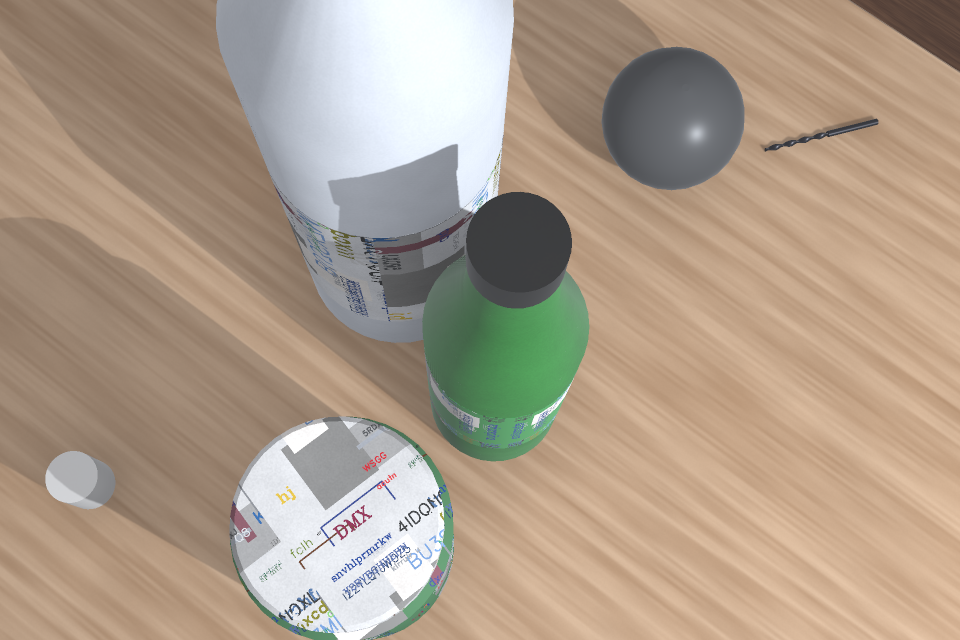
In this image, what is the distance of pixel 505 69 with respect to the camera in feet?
1.168

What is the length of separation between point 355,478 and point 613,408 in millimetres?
173

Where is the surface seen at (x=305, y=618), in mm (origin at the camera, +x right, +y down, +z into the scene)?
(-60, 103, 409)

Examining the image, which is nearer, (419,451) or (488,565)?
(419,451)

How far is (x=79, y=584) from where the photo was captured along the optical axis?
532 millimetres

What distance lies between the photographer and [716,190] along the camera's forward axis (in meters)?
0.586

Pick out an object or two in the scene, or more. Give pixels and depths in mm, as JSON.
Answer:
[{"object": "cap", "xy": [80, 480], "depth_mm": 516}, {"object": "bottle", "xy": [505, 330], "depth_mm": 371}]

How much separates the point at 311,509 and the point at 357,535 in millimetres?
19

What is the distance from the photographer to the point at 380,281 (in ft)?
1.524

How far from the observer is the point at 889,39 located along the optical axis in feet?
1.998

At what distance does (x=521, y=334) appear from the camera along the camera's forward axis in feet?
1.231

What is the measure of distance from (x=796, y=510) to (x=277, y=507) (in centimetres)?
25.4

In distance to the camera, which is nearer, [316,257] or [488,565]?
[316,257]

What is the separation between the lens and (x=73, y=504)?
0.520 metres

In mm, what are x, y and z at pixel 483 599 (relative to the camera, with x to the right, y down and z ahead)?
(2, 126, 534)

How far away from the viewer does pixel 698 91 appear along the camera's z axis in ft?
1.729

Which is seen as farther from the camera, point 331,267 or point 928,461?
point 928,461

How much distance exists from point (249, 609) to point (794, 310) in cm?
29.1
